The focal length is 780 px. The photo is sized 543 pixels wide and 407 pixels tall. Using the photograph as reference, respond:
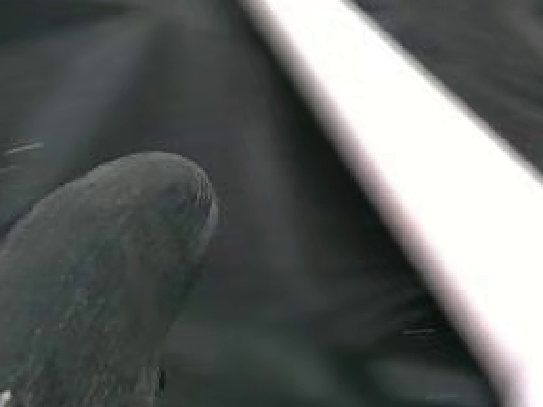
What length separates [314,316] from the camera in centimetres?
16.4

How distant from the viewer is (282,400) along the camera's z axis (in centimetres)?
14.4

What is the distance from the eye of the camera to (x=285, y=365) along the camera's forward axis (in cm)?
15.2

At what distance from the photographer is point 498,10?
312 millimetres

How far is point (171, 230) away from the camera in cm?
8.9

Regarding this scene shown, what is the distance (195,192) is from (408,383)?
2.79 inches

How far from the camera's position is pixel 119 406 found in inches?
3.01

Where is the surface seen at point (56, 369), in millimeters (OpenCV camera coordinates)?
(-17, 13, 67)

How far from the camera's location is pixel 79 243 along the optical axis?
0.249 ft

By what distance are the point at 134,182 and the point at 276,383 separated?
0.071m

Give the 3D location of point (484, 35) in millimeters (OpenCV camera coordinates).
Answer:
(82, -65, 289)

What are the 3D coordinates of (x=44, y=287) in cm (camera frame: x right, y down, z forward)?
(-1.9, 0.7, 7.1)

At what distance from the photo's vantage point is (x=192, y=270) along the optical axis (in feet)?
0.317

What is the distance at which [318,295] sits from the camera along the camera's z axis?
0.170 metres
